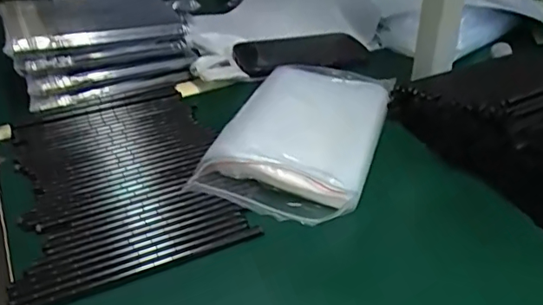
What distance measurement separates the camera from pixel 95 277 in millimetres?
364

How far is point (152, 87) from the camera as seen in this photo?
61.6cm

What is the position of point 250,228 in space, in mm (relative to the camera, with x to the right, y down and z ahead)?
(-17, 60, 405)

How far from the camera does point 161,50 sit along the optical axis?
607mm

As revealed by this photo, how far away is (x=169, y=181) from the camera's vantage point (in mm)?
453

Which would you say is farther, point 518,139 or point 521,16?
point 521,16

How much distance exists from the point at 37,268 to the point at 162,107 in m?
0.253

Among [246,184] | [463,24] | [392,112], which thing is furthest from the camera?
[463,24]

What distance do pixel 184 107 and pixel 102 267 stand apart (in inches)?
9.86

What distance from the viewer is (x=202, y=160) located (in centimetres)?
43.8

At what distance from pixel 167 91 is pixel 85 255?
278 millimetres

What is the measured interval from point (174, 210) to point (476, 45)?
479 mm

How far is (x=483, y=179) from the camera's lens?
47.0 cm

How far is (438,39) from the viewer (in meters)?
0.537

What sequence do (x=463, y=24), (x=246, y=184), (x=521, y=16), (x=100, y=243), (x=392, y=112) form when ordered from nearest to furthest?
1. (x=100, y=243)
2. (x=246, y=184)
3. (x=392, y=112)
4. (x=463, y=24)
5. (x=521, y=16)

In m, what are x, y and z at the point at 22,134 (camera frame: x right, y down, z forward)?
(-0.255, -0.018, 0.523)

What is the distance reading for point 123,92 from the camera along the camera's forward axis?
60.0 centimetres

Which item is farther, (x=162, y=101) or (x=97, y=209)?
(x=162, y=101)

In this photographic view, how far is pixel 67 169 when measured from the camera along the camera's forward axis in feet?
1.554

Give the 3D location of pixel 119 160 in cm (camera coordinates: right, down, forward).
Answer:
(-14.6, 0.8, 48.9)

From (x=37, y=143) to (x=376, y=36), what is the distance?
18.30 inches

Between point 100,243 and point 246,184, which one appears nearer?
point 100,243

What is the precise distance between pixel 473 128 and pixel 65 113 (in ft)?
1.379
